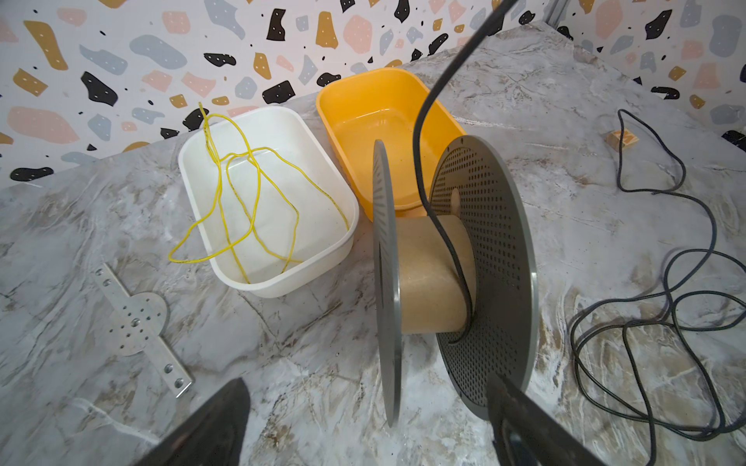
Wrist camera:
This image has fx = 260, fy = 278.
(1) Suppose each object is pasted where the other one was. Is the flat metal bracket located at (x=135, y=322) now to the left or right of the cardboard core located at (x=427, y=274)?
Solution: right
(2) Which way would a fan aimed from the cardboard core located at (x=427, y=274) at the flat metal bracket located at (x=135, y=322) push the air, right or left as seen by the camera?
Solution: left
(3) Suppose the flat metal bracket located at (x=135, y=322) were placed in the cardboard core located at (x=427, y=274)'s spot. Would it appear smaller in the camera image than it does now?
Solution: no
